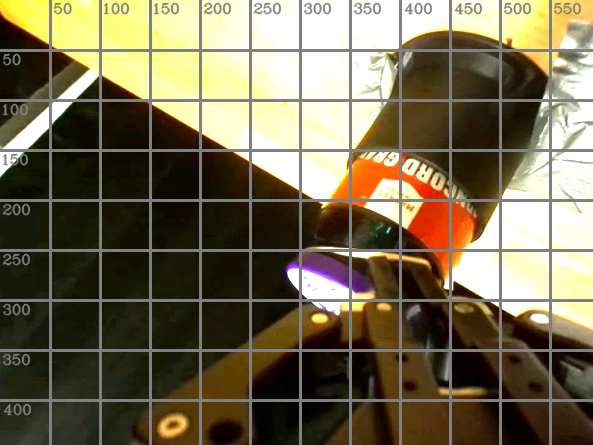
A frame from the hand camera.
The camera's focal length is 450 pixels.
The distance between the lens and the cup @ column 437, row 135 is 20.8 centimetres.
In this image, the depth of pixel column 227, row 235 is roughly 78.2 centimetres.
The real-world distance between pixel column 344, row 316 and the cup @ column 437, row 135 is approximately 11.5 centimetres.
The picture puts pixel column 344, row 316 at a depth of 13.0 centimetres.
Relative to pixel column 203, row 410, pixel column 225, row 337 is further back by 64.7 centimetres.
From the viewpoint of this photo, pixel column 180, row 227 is 78.6 centimetres away.
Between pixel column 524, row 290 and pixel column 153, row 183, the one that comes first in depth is pixel column 524, row 290.
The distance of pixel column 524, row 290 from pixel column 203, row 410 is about 36.6 centimetres.
